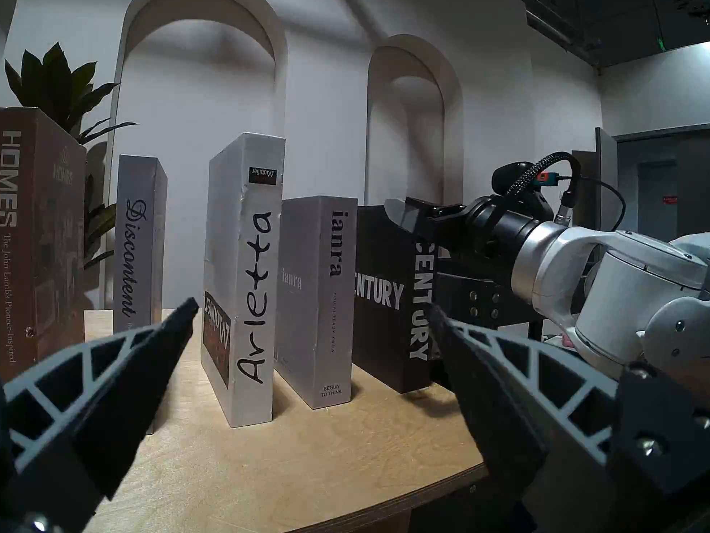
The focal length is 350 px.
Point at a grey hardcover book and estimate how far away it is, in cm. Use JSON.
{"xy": [316, 226], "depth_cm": 35.9}
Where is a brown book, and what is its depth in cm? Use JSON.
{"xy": [34, 178], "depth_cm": 24.6}
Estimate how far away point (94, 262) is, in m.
1.336
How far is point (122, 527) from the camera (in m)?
0.175
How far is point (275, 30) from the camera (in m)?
1.827
